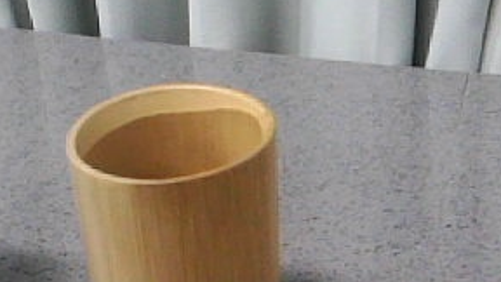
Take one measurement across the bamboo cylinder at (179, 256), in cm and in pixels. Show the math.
Real size: about 7.7 cm
Edges: (91, 273), (279, 237)
Size in the image = sqrt((279 - 91)^2 + (273 - 237)^2) = 191 px
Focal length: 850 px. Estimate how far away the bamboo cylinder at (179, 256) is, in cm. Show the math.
Distance = focal length * real size / size in the image = 850 * 7.7 / 191 = 34.3 cm
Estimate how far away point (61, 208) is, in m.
0.521
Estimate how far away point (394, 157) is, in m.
0.565
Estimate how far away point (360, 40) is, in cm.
68.4
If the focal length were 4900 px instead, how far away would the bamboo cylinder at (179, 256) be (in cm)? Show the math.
Distance = focal length * real size / size in the image = 4900 * 7.7 / 191 = 197.5 cm
